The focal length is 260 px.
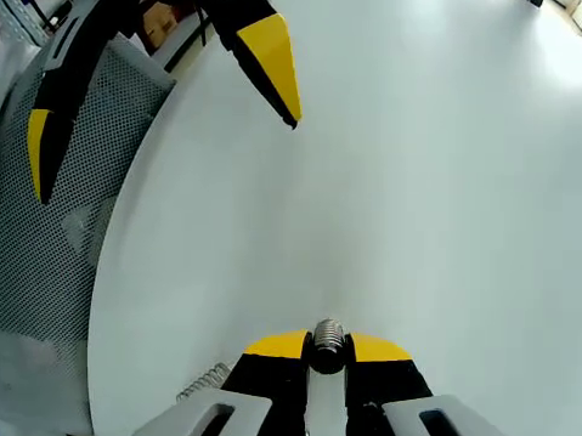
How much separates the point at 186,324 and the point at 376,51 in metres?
0.279

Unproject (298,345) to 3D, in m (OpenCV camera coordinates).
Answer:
(0.002, 0.050, 0.092)

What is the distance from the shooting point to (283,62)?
0.087m

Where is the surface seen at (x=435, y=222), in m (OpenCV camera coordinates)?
(0.095, 0.004, 0.152)

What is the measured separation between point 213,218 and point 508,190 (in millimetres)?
225

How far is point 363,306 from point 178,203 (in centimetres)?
15.2

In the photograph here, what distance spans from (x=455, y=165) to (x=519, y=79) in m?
0.167

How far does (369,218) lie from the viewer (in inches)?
6.31

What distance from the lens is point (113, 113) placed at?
201 millimetres

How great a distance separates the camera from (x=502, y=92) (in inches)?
6.48

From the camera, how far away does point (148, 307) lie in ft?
0.561

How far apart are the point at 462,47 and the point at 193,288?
1.109 ft

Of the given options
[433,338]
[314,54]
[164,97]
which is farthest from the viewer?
[164,97]

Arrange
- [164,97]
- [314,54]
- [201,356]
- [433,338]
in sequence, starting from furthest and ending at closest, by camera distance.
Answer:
[164,97] > [314,54] > [201,356] > [433,338]

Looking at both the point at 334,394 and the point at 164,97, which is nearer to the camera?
the point at 334,394

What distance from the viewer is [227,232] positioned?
17.4 centimetres

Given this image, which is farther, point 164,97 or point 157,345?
point 164,97

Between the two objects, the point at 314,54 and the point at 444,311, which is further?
the point at 314,54

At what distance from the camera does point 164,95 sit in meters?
0.229

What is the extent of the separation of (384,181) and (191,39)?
1729mm

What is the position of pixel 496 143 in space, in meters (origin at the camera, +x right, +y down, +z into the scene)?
(0.167, -0.061, 0.155)

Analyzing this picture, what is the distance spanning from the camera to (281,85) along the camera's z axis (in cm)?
9.0

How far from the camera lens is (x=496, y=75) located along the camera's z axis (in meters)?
0.170
